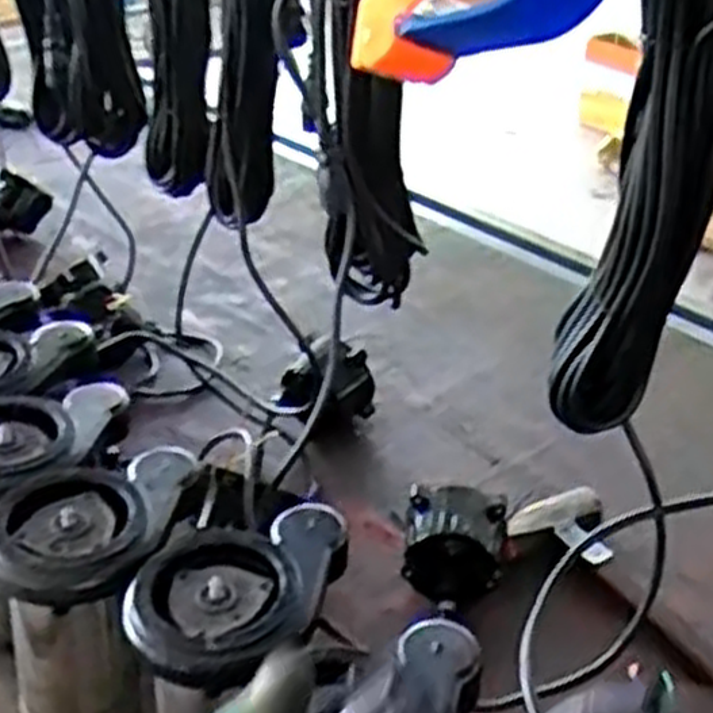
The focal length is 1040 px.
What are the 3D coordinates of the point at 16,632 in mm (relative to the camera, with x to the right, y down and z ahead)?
(-265, 215, 857)

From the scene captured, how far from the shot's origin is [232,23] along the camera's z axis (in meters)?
0.839

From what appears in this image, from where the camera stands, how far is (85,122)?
1.149 m

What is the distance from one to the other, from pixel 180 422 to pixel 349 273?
42.6 cm

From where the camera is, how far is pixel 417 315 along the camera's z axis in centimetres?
139.9

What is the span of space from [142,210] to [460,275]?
517mm

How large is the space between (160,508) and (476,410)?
1.626 ft

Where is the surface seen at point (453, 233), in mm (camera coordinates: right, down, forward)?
(163, -207, 1736)

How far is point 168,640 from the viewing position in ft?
2.289

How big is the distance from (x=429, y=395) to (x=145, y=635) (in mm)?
597

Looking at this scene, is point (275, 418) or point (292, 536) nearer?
point (292, 536)

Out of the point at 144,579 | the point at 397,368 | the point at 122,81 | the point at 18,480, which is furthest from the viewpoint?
the point at 397,368

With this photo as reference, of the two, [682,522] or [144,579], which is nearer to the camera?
[144,579]

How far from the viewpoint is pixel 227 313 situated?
1403mm

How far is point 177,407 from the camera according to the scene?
121.8 cm

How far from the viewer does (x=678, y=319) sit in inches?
52.07

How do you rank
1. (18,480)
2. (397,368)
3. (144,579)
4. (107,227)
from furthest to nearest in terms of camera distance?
(107,227) > (397,368) > (18,480) > (144,579)

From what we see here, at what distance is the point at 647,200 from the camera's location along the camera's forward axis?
578mm

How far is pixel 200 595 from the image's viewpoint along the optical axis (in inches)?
28.25

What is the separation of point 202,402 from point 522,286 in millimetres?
604

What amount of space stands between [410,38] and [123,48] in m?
0.559

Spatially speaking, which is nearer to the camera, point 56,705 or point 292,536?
point 292,536

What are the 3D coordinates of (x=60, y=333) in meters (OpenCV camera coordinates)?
(-0.275, -0.022, 0.992)
